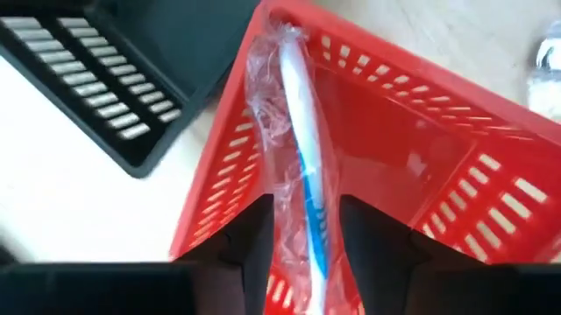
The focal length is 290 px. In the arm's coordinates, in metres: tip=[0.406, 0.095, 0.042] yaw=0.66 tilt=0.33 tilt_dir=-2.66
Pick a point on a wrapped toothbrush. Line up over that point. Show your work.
Wrapped toothbrush: pixel (301, 166)
Where the gripper would land: (309, 209)
Error right in the picture ≈ -0.002 m
Error up in the picture ≈ 0.019 m
Picture right, in the arm's axes = (cos(yaw), sin(yaw)) = (cos(0.66), sin(0.66)) = (0.790, 0.613)
Picture up, in the arm's axes = (-sin(yaw), cos(yaw)) = (-0.613, 0.790)
Move = error right · picture right + error up · picture up = -0.002 · (0.790, 0.613) + 0.019 · (-0.613, 0.790) = (-0.013, 0.014) m
New position = tip + move = (0.406, 0.095) + (-0.013, 0.014) = (0.393, 0.109) m
Distance to move = √((-0.013)² + 0.014²) = 0.019 m
Lined up before moving (within 0.02 m)? 0.019 < 0.02, so yes
